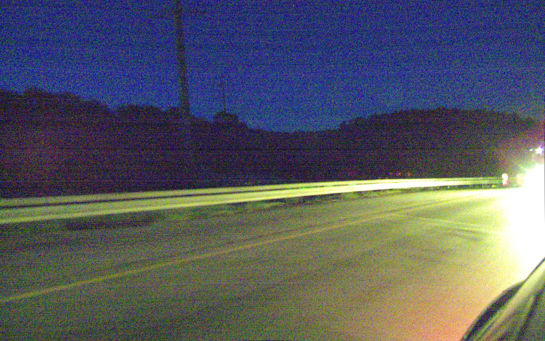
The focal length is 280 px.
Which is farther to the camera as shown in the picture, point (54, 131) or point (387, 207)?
point (54, 131)

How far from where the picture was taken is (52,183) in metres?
36.0

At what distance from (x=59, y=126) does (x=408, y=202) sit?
87.8 meters

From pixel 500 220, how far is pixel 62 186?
44.7 metres

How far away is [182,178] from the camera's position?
57530 mm

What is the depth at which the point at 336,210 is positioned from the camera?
10.2m

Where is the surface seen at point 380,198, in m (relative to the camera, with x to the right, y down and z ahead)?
(5.65, 1.53, 14.27)

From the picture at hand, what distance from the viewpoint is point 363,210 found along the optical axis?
33.6 ft

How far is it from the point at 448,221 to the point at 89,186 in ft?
155

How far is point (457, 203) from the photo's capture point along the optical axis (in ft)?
40.9

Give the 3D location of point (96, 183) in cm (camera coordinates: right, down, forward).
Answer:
(-2592, 239, 4251)

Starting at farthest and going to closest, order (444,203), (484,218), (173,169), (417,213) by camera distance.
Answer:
(173,169) → (444,203) → (417,213) → (484,218)

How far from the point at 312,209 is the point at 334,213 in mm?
1166

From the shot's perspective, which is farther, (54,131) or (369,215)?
(54,131)

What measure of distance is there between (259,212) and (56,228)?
5.82 metres

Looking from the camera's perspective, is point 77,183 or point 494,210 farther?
point 77,183

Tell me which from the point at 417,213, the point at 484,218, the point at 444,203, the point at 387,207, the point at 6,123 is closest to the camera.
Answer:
the point at 484,218

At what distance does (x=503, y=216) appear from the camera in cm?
884

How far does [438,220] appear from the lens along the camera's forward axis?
322 inches

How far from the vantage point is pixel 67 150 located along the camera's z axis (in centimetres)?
7511

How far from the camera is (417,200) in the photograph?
13.3m

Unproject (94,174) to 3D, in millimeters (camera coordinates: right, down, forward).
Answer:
(-26151, 1026, 42324)

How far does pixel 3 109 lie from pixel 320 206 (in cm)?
9603
